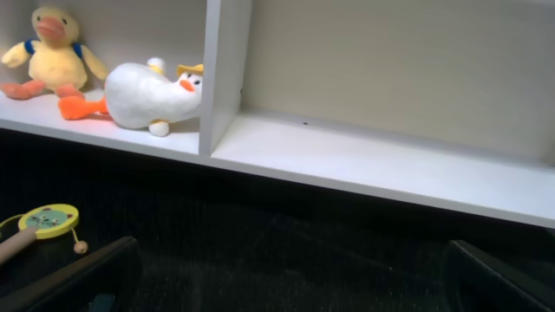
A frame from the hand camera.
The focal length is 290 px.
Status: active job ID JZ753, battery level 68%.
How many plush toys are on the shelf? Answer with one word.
Two
Looking at this photo, what's the depth of the yellow duckling located at [43, 48]?
14.7 inches.
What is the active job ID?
The active job ID is JZ753.
The yellow duckling located at [43, 48]: left or right of the hand?
Left.
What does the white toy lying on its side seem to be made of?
It seems to be made of soft plush fabric.
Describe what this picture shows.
A white shelf holds a yellow duck plush and a white bird plush on its left side, while a yellow rattle drum is near a dark surface below and dark gripper fingers show at the bottom.
Is 20 inches more than the distance from the fingertips to the white goose plush located at [153, 95]? Write 1 for yes and 0 for no.
1
